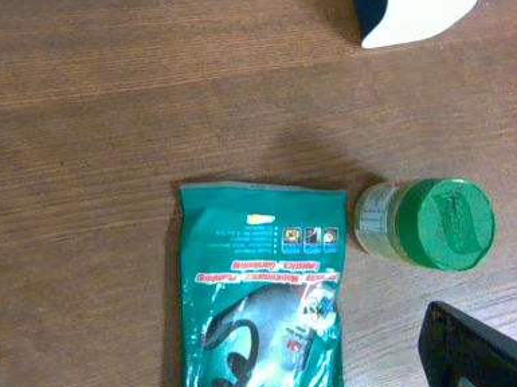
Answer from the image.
Jaw opening for the green-lidded jar? Give it in cm. Just the number.

6.1

Guess how far the green-lidded jar is from the lens. Give it in cm. Just the number.

30.0

Could you estimate how far the packet is from the camera? Give it in cm. Just the number.

34.0

